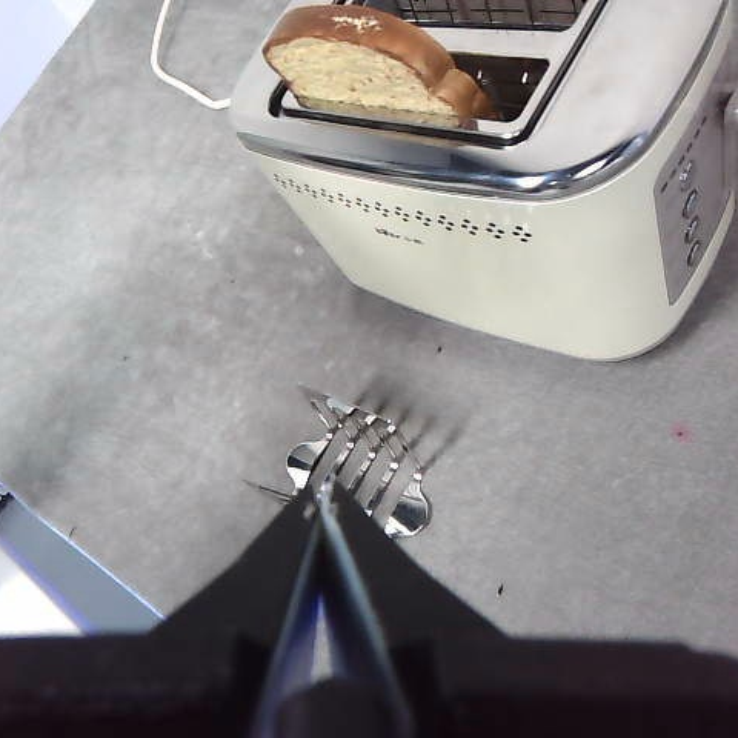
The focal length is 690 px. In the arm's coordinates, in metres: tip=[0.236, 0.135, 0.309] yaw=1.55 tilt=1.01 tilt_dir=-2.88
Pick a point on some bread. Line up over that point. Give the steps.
Bread: pixel (357, 60)
Where the gripper would land: (558, 725)
Offset right in the picture: about -0.016 m
Offset up in the picture: about 0.247 m
Picture right, in the arm's axes = (cos(yaw), sin(yaw)) = (cos(1.55), sin(1.55)) = (0.021, 1.000)
Picture up, in the arm's axes = (-sin(yaw), cos(yaw)) = (-1.000, 0.021)
Move = offset right * picture right + offset up * picture up = -0.016 * (0.021, 1.000) + 0.247 * (-1.000, 0.021) = (-0.247, -0.011) m
Target = tip + move = (0.236, 0.135) + (-0.247, -0.011) = (-0.011, 0.124) m
Distance to move = sqrt((-0.247)^2 + (-0.011)^2) = 0.247 m
Lined up already (within 0.02 m)? 0.247 >= 0.02, so no
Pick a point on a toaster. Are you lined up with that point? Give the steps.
Toaster: pixel (561, 223)
Where the gripper would land: (558, 725)
Offset right in the picture: about 0.053 m
Offset up in the picture: about 0.175 m
Picture right, in the arm's axes = (cos(yaw), sin(yaw)) = (cos(1.55), sin(1.55)) = (0.021, 1.000)
Picture up, in the arm's axes = (-sin(yaw), cos(yaw)) = (-1.000, 0.021)
Move = offset right * picture right + offset up * picture up = 0.053 * (0.021, 1.000) + 0.175 * (-1.000, 0.021) = (-0.174, 0.057) m
Target = tip + move = (0.236, 0.135) + (-0.174, 0.057) = (0.062, 0.192) m
Distance to move = sqrt((-0.174)^2 + 0.057^2) = 0.183 m
Lined up (within 0.02 m)? 0.183 >= 0.02, so no
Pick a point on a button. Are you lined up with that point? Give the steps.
Button: pixel (688, 172)
Where the gripper would land: (558, 725)
Offset right in the picture: about 0.111 m
Offset up in the picture: about 0.204 m
Picture right, in the arm's axes = (cos(yaw), sin(yaw)) = (cos(1.55), sin(1.55)) = (0.021, 1.000)
Picture up, in the arm's axes = (-sin(yaw), cos(yaw)) = (-1.000, 0.021)
Move = offset right * picture right + offset up * picture up = 0.111 * (0.021, 1.000) + 0.204 * (-1.000, 0.021) = (-0.202, 0.115) m
Target = tip + move = (0.236, 0.135) + (-0.202, 0.115) = (0.034, 0.250) m
Distance to move = sqrt((-0.202)^2 + 0.115^2) = 0.232 m
Lined up (within 0.02 m)? 0.232 >= 0.02, so no
